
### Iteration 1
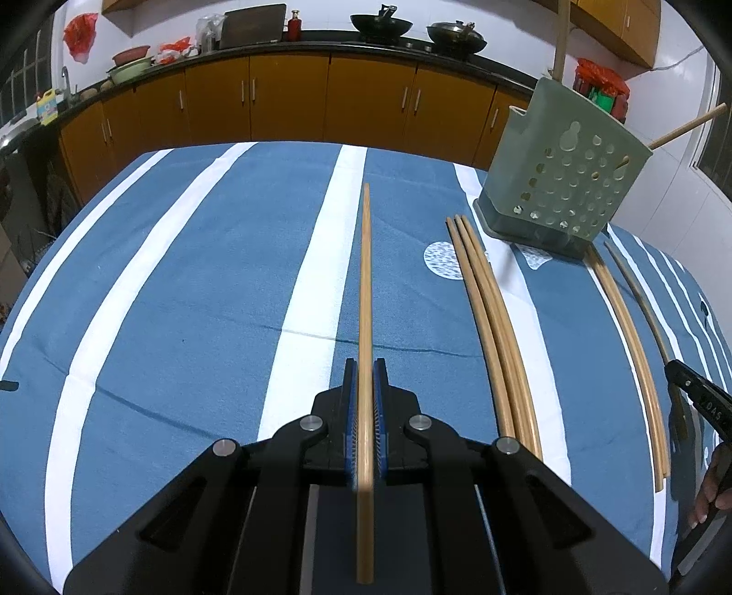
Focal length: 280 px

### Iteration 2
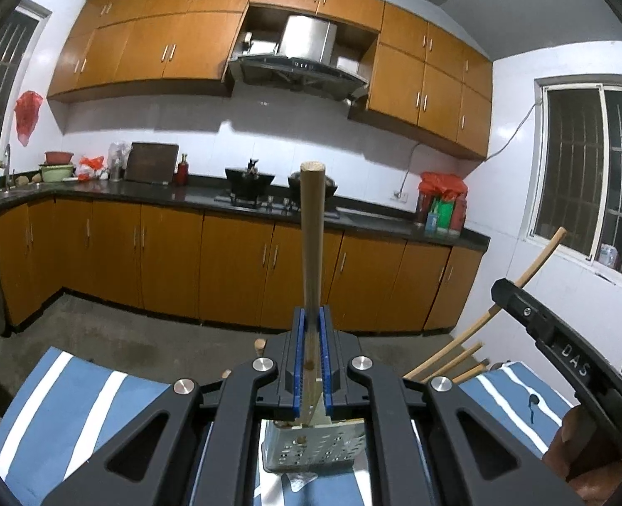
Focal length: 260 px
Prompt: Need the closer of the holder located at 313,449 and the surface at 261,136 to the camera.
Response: The holder located at 313,449.

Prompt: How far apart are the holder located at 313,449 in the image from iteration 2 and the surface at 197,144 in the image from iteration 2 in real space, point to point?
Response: 193.2 centimetres.

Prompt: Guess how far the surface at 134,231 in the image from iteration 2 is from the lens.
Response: 119.8 centimetres.

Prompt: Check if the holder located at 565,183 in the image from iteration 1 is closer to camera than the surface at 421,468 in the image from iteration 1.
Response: No.

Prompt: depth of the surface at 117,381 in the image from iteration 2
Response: 29.7 centimetres.

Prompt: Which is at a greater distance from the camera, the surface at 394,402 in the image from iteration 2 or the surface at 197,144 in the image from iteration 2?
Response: The surface at 197,144 in the image from iteration 2.

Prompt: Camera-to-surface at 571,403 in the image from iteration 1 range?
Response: 13.1 centimetres.

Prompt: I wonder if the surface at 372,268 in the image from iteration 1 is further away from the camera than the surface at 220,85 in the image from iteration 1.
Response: No.

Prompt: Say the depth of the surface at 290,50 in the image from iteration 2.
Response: 126.6 centimetres.

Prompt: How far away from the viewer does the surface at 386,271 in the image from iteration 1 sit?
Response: 17.9 centimetres.

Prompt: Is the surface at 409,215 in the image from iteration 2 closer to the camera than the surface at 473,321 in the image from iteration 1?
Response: No.

